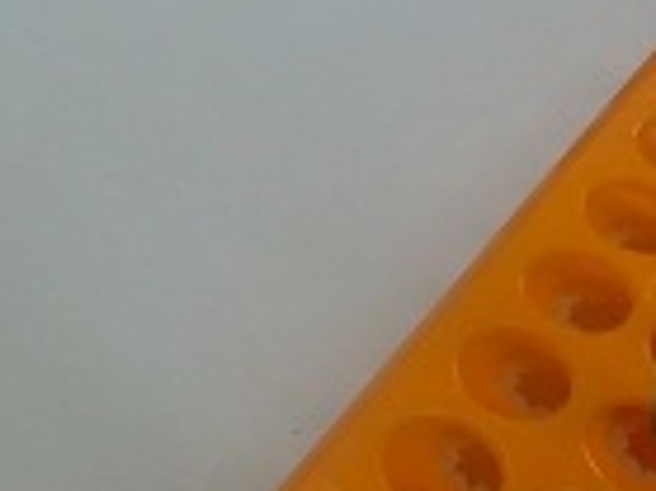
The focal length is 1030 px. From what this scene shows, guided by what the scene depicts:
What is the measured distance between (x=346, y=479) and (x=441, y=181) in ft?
0.42

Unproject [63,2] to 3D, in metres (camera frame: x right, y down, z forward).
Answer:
(-0.085, -0.079, 0.325)

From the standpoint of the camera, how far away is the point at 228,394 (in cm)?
23.1

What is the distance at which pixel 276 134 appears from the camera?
289mm

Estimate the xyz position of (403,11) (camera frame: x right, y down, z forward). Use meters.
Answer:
(0.021, -0.071, 0.329)

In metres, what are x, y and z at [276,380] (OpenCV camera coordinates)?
(-0.012, 0.030, 0.234)

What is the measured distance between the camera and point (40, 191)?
0.27 meters

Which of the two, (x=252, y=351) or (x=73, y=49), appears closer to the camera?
(x=252, y=351)

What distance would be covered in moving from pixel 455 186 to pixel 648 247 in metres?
0.08

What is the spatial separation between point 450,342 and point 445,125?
12.1cm

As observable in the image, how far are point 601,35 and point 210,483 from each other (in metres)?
0.19

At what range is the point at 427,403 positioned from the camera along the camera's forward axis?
0.18 m

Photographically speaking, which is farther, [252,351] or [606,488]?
[252,351]

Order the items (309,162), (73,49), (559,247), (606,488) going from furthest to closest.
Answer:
(73,49), (309,162), (559,247), (606,488)

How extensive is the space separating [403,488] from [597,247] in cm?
6.1

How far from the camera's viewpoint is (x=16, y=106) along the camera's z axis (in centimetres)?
29.2

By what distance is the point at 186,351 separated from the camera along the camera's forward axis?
0.24m

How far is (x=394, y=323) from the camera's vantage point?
9.76 inches

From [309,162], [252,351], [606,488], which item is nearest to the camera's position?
[606,488]

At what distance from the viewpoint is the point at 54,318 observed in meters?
0.24

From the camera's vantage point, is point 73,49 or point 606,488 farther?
point 73,49

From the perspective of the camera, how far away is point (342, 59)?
0.31m

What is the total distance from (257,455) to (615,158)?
93 millimetres
